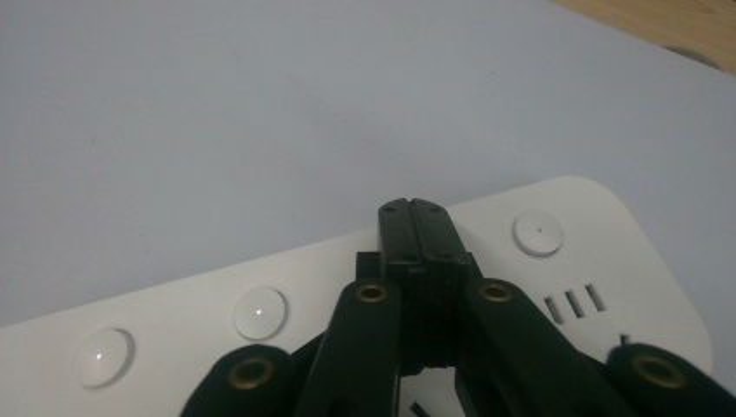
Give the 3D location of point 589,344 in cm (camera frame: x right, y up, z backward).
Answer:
(5.8, -3.6, -9.8)

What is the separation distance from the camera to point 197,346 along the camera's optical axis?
0.101 metres

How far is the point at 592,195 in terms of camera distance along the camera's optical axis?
120 millimetres

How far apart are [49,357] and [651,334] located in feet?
0.528

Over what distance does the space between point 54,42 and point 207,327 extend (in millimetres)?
207

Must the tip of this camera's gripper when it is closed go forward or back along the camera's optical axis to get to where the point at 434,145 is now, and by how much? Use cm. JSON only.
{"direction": "forward", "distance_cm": 5.7}

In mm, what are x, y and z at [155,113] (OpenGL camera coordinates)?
(-102, 45, -181)

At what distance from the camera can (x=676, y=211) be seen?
0.497 feet

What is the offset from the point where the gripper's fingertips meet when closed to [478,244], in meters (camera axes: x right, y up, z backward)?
(0.024, -0.004, 0.000)

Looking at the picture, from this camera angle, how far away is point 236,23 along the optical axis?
0.211 meters

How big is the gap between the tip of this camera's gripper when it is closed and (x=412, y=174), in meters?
0.055

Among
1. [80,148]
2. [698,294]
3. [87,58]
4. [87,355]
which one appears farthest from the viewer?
[87,58]

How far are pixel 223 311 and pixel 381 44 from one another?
157 millimetres

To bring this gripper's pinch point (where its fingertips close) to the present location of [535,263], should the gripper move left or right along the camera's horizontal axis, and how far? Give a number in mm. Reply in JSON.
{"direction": "right", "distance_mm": 40}

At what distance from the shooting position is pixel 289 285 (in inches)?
4.26

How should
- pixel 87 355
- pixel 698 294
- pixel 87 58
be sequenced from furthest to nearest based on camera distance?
pixel 87 58, pixel 698 294, pixel 87 355

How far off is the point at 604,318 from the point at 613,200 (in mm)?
39

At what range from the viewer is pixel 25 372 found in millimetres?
99

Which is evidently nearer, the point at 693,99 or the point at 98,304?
the point at 98,304

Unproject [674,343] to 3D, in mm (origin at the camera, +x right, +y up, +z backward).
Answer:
(80, -35, -98)

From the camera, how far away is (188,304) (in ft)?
0.349

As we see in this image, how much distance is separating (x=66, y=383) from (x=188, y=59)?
160 millimetres

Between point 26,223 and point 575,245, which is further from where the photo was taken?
point 26,223

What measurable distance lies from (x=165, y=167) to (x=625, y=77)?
223mm

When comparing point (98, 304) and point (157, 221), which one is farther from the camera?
point (157, 221)

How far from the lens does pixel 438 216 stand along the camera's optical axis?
90 millimetres

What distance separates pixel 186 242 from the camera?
0.489 ft
